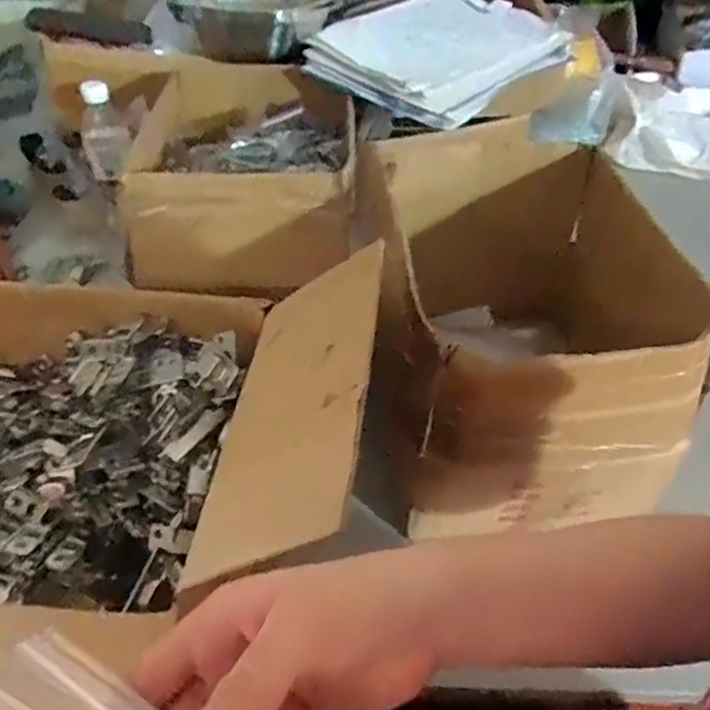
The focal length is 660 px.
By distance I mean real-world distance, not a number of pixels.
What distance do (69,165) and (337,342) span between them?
763 mm

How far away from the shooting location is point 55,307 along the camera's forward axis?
25.18 inches

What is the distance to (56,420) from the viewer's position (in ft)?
1.834

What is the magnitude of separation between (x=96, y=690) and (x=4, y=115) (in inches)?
49.72

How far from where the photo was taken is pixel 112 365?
1.903 ft

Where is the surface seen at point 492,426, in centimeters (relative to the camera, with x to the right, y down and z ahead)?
(10.6, 5.5, 50.8)

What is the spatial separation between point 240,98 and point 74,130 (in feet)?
0.923

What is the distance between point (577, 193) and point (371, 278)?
342mm

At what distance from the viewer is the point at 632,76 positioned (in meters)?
1.296

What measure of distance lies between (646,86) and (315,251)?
3.105ft

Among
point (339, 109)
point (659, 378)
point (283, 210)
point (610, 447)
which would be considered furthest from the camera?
point (339, 109)

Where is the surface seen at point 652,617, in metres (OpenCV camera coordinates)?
(0.157, 0.138, 0.347)

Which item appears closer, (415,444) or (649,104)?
(415,444)

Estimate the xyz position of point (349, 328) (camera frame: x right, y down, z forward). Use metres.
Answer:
(-0.004, -0.018, 0.459)

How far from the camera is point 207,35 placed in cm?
92.6

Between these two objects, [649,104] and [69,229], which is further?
[649,104]

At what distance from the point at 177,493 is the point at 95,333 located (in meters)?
0.204

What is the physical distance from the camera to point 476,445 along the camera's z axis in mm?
523

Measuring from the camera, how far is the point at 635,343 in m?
0.948

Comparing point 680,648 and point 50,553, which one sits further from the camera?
point 50,553

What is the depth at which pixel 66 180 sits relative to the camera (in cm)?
104.8

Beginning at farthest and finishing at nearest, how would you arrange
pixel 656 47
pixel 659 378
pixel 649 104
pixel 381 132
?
pixel 656 47 > pixel 649 104 > pixel 381 132 > pixel 659 378

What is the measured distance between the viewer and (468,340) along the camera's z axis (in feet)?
2.619
